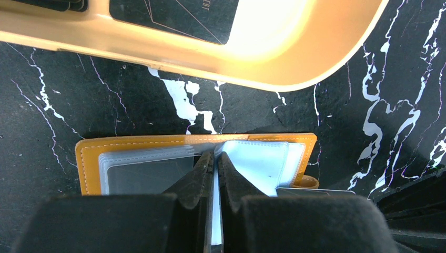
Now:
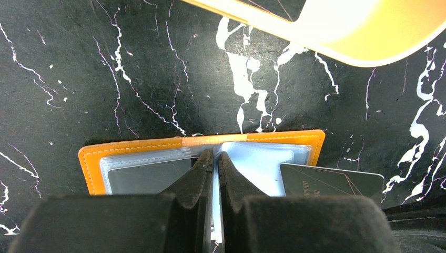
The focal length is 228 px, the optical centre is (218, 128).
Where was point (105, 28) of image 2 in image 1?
[23, 69]
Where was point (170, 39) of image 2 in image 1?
[98, 73]
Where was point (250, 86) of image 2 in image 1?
[193, 108]
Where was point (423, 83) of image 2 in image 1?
[368, 86]
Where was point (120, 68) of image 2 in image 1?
[49, 107]
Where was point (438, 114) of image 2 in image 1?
[387, 111]
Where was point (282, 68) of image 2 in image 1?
[223, 87]
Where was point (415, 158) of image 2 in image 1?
[373, 154]
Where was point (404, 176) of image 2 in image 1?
[366, 172]
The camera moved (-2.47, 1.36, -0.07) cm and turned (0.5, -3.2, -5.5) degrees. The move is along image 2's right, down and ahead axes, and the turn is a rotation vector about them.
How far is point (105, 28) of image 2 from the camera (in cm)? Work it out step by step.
Same point in image 1: (23, 69)
Lens distortion: small
Without the rotation = (23, 69) rotated by (-0.5, 3.2, 5.5) degrees = (51, 57)
Parallax in x = 51 - 105 = -54 px
Pixels from centre = 51 - 218 = -167 px
Depth = (focal length * move right - pixels from centre * move ahead) / parallax = (228 * (-2.47) - (-167) * (-0.07)) / (-54) = (-563.16 - 11.69) / (-54) = -574.85 / (-54) = 10.6 cm
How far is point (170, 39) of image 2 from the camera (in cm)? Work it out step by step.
Same point in image 1: (98, 73)
Lens distortion: small
Without the rotation = (98, 73) rotated by (-0.5, 3.2, 5.5) degrees = (120, 66)
Parallax in x = 120 - 170 = -50 px
Pixels from centre = 120 - 218 = -98 px
Depth = (focal length * move right - pixels from centre * move ahead) / parallax = (228 * (-2.47) - (-98) * (-0.07)) / (-50) = (-563.16 - 6.86) / (-50) = -570.02 / (-50) = 11.4 cm
